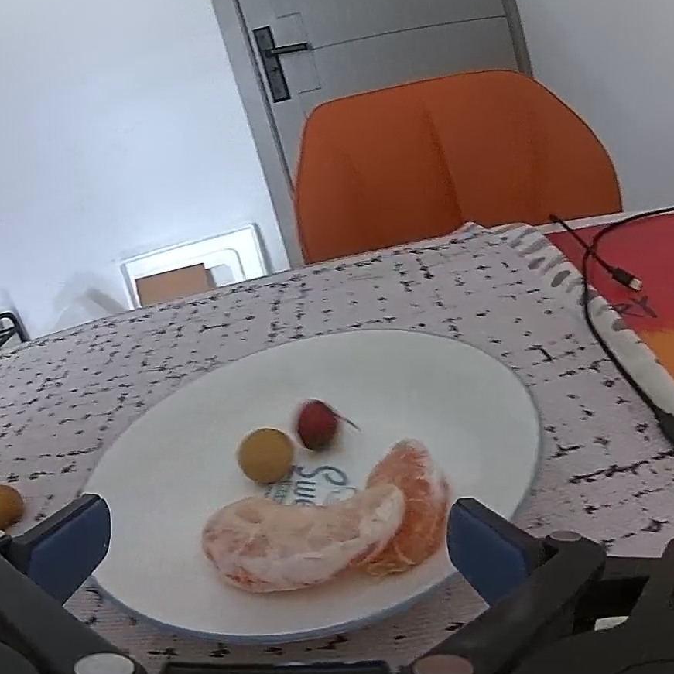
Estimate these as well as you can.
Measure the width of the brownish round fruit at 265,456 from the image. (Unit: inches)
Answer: It measures about 1 in.
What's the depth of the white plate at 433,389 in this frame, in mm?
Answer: It's roughly 280 mm from the lens.
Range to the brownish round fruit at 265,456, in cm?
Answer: The brownish round fruit at 265,456 sits about 27 cm away.
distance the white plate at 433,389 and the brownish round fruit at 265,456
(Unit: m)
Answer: Best guess: 0.09 m.
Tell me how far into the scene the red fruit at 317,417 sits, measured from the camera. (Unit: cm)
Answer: Roughly 29 cm from the viewpoint.
